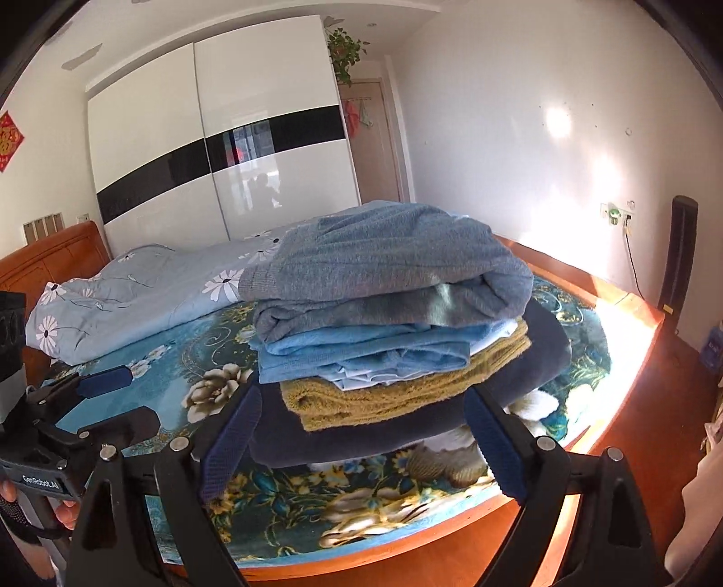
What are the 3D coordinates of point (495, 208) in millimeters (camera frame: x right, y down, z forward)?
(1202, -906, 2140)

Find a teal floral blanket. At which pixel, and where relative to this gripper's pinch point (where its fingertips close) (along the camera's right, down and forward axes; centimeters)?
(362, 497), offset (0.1, 17.5, 13.4)

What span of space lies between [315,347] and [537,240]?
2158 mm

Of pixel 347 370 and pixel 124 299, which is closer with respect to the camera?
pixel 347 370

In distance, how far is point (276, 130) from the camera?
1.664 meters

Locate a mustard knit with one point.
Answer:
(398, 398)

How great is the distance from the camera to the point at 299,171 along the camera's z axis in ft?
6.098

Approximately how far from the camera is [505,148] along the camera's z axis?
1704 mm

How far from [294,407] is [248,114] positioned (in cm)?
215.4

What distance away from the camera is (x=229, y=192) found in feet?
5.783

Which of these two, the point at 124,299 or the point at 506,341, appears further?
the point at 124,299

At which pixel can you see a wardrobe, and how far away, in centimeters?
(217,149), 158.7 centimeters

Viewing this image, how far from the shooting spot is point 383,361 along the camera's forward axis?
22.4 centimetres

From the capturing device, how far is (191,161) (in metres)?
1.553

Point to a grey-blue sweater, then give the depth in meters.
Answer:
[389, 258], 0.211 meters

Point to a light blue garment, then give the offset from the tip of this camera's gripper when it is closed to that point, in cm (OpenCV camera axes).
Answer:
(362, 352), offset (0.1, -0.3, 9.1)

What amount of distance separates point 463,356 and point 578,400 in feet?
0.851

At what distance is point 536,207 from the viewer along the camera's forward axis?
165.3cm

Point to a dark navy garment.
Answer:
(533, 361)

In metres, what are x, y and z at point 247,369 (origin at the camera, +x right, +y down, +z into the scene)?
(-0.220, 0.115, 0.504)

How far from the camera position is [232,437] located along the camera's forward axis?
0.088m

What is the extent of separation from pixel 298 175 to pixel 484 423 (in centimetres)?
212.2

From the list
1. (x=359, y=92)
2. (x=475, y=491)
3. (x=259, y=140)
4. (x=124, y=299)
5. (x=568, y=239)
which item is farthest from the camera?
(x=359, y=92)
